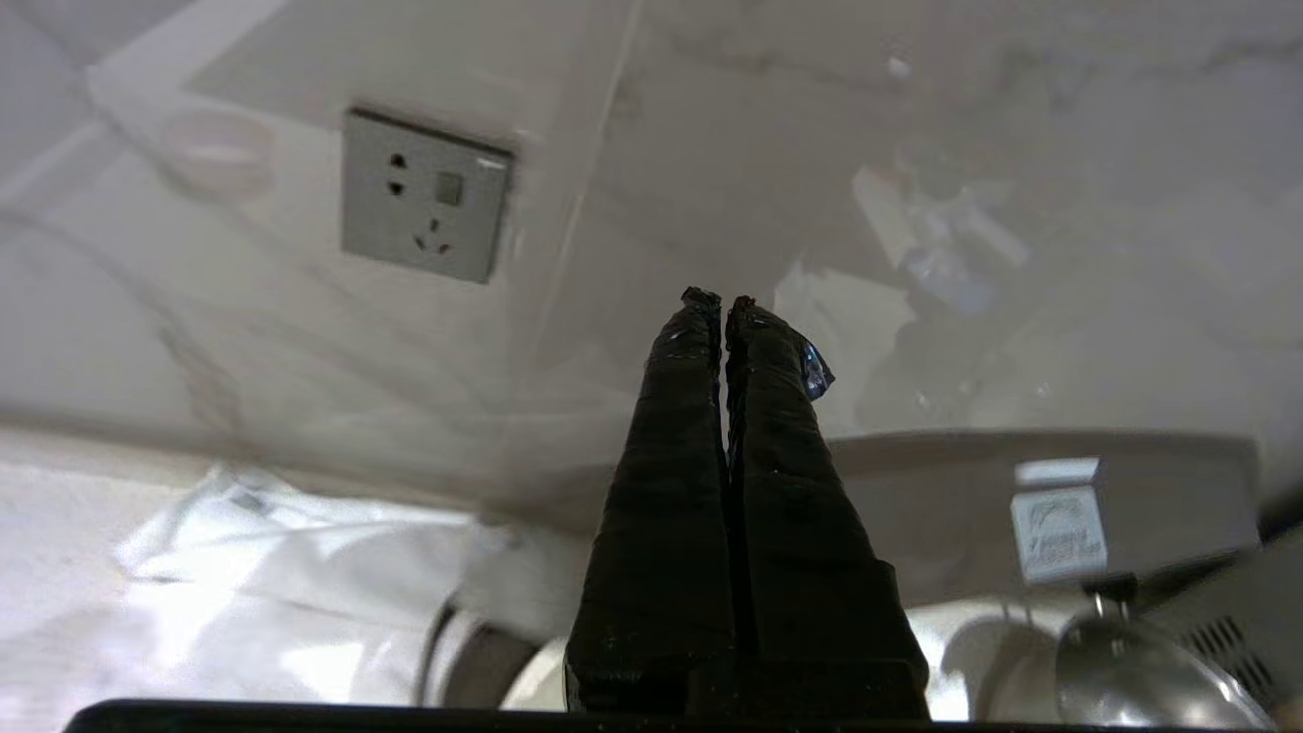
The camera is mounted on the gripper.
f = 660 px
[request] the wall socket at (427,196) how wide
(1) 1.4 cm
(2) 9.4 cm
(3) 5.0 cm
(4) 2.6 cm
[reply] (2) 9.4 cm
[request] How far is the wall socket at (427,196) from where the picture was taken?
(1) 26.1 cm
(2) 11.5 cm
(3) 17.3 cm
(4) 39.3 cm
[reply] (4) 39.3 cm
